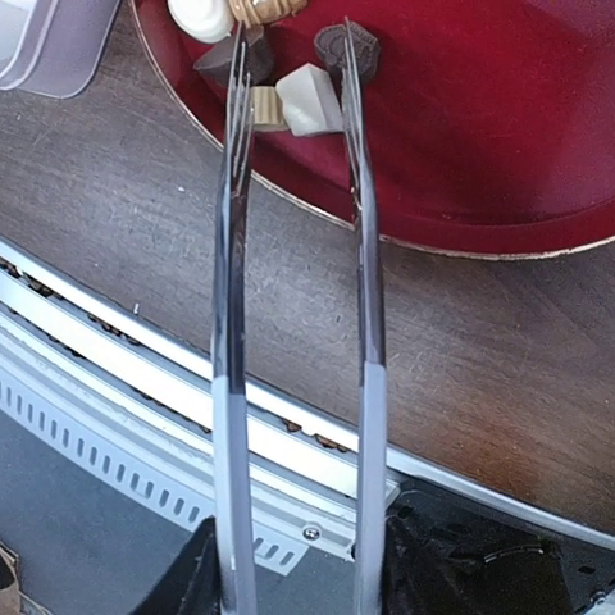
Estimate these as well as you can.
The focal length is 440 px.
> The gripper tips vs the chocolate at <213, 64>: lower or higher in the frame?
lower
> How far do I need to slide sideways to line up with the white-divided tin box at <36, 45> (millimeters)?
114 to the left
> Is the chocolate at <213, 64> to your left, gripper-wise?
yes
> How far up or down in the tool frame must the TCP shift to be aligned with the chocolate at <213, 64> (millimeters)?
114 up
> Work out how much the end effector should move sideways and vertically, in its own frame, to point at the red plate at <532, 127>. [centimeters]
9.9 to the right and 9.3 up
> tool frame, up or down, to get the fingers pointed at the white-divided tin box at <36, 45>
up
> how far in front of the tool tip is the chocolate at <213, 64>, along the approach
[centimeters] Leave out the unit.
12.3
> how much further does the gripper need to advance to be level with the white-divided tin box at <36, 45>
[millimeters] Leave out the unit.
112
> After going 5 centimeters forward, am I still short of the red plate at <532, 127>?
yes
